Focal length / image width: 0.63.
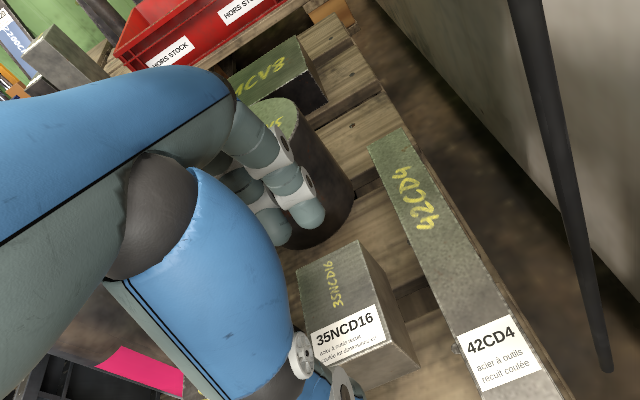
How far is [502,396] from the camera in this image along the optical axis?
230mm

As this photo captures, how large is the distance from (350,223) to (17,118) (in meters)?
0.352

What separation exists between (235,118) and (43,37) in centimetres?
109.7

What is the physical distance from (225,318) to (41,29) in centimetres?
191.6

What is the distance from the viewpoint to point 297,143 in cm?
35.9

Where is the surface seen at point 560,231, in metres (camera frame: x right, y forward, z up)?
(0.270, 0.457, -0.035)

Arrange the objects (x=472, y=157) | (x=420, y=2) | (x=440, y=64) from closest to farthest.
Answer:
(x=420, y=2) < (x=440, y=64) < (x=472, y=157)

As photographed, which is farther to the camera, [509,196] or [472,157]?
[472,157]

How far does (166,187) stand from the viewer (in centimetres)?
11.0

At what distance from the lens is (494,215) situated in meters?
0.509

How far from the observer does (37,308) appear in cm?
7.7

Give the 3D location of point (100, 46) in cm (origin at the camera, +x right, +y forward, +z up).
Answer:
(-83.9, 155.6, 58.7)

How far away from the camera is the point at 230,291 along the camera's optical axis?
11.9 centimetres

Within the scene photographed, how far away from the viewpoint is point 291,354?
0.144 metres

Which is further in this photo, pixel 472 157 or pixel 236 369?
pixel 472 157

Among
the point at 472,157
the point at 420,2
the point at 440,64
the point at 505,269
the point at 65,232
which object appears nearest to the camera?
the point at 65,232

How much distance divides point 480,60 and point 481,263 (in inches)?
6.77

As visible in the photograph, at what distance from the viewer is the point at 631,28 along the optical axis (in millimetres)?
149

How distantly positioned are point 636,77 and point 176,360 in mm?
200

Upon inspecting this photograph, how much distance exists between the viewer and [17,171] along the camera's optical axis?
0.258 ft

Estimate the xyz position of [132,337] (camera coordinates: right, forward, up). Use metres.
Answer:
(-0.148, 0.322, -0.109)

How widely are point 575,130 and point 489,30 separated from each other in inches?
3.79

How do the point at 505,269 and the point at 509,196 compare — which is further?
the point at 509,196
